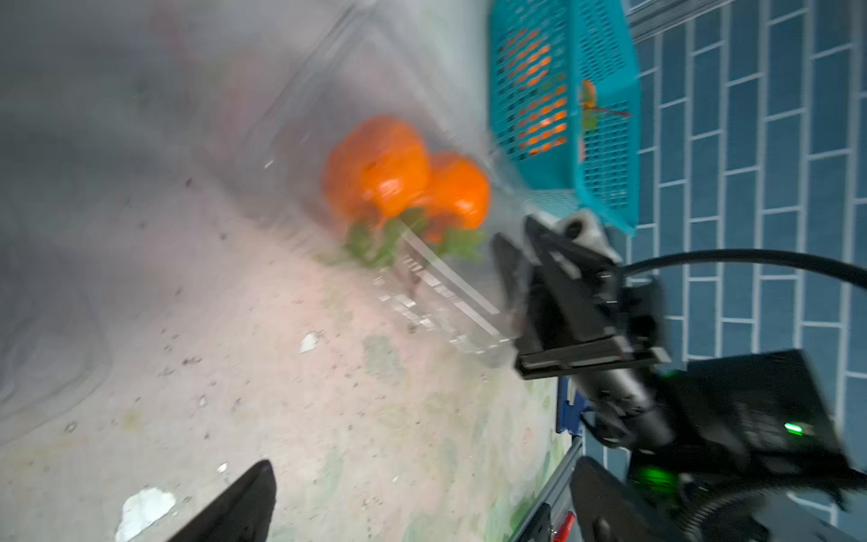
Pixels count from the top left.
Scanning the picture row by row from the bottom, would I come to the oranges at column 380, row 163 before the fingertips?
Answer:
No.
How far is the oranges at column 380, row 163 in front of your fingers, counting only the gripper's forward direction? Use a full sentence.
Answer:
The forward offset of the oranges at column 380, row 163 from the gripper's fingertips along the tool axis is 113 millimeters.
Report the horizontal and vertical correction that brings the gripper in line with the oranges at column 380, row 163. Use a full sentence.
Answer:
In the plane normal to the approach direction, the tool must move to align with the oranges at column 380, row 163 by 24 millimeters to the left and 70 millimeters up.
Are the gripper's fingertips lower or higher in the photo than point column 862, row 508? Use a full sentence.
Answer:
In the photo, the gripper's fingertips appear higher than point column 862, row 508.
